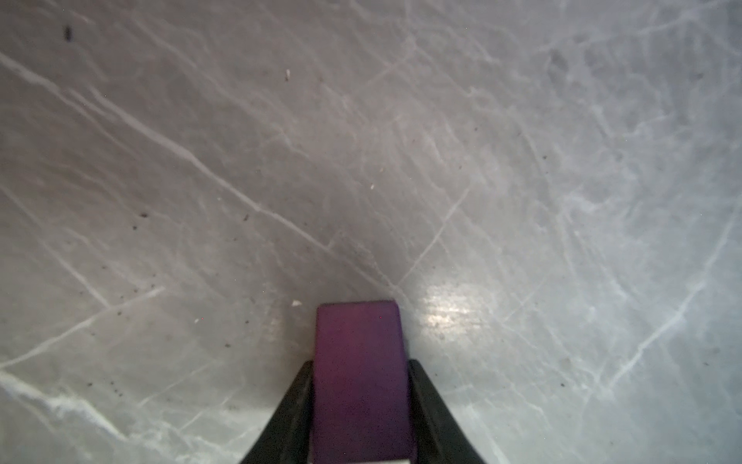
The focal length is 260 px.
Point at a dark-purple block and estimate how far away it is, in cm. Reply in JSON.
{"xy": [361, 429], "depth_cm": 7.7}
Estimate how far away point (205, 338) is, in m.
0.095
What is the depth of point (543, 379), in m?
0.102
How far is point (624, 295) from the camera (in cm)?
9.6
